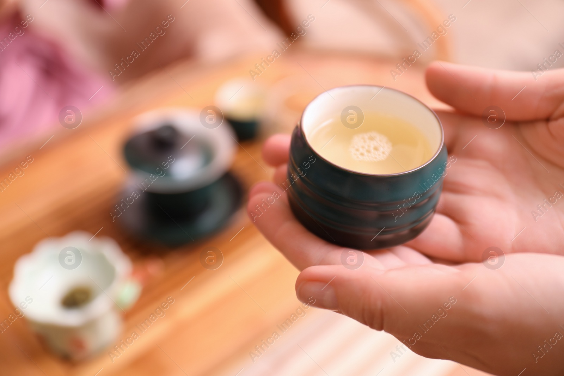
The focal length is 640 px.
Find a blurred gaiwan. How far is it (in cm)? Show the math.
Position in the image: (178, 177)
Edges: (165, 244), (191, 111)
Size in the image = √((191 - 165)² + (244 - 111)²) = 136 px
True size ≈ 8.3 cm
Distance = focal length · true size / size in the image = 640 · 8.3 / 136 = 39.1 cm
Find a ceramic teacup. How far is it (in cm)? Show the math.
Position in the image: (359, 191)
Edges: (344, 245), (388, 88)
Size in the image = √((388 - 344)² + (245 - 88)²) = 163 px
True size ≈ 6.9 cm
Distance = focal length · true size / size in the image = 640 · 6.9 / 163 = 27.1 cm
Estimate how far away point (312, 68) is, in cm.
49.2
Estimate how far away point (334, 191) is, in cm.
25.9
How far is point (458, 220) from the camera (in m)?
0.317
